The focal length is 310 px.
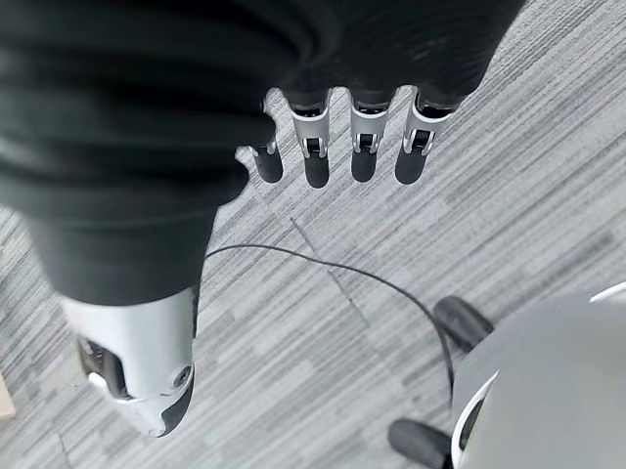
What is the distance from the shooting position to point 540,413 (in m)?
0.208

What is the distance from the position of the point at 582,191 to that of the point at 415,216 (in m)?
0.266

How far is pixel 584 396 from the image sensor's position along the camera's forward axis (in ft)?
0.637

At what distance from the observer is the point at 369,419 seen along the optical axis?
23.43 inches

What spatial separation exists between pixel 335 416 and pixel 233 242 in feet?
1.457

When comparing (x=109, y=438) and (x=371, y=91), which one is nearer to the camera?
(x=371, y=91)

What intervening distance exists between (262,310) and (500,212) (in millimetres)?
512

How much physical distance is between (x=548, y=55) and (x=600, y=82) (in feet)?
0.328

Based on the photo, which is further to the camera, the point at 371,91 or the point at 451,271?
the point at 451,271

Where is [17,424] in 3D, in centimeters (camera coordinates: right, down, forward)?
(-86.6, 54.3, 94.9)

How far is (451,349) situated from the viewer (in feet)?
1.838

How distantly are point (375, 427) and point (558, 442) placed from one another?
0.464 m

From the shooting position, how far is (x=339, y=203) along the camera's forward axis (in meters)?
0.673

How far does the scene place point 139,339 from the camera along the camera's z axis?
0.240ft

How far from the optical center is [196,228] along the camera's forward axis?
0.067m

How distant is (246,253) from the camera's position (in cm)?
74.3

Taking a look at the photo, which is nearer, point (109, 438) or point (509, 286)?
point (509, 286)

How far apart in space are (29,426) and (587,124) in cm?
155.8

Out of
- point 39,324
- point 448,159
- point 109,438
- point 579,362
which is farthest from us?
point 39,324

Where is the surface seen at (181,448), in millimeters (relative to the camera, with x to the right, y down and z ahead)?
(-272, 471, 734)

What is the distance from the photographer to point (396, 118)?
652mm

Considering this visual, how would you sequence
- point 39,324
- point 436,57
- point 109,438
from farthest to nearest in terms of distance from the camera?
point 39,324
point 109,438
point 436,57

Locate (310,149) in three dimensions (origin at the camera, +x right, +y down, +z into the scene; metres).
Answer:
(0.008, -0.056, 0.173)
